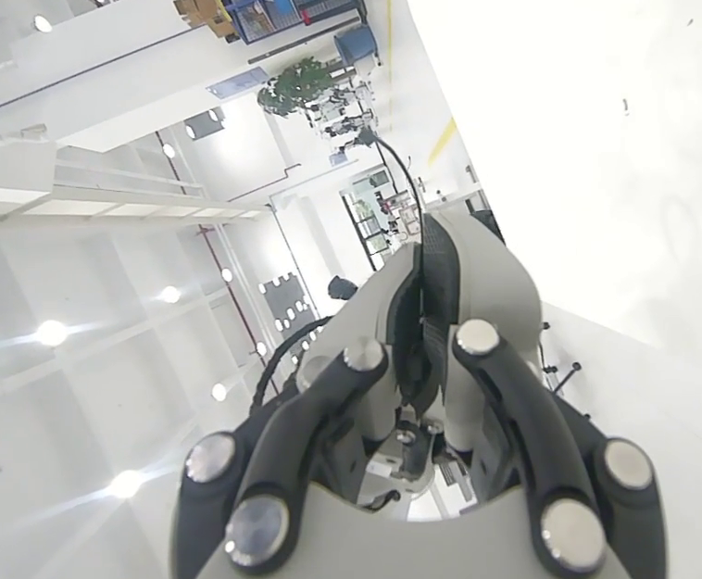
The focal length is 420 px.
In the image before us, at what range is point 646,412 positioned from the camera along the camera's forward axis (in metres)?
2.03

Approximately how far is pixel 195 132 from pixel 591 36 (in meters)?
8.16

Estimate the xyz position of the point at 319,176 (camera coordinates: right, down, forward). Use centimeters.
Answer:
(-50.0, -205.5, 733.6)

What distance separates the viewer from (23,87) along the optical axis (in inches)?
217.72

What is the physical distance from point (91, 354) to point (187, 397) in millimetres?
1369

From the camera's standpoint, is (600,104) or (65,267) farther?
(65,267)

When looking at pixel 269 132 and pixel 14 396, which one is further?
pixel 269 132

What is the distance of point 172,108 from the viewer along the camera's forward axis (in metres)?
5.74

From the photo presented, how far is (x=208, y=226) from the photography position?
26.836ft

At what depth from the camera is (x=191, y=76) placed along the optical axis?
533.7 cm

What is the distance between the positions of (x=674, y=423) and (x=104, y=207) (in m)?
7.31

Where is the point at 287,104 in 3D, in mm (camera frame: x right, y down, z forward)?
(-892, -2771, 6020)

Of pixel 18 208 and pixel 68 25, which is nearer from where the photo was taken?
pixel 68 25

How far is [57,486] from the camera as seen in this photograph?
5.18m

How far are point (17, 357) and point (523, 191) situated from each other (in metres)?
6.31

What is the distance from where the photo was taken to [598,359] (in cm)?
241.5

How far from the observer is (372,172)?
22.666 ft
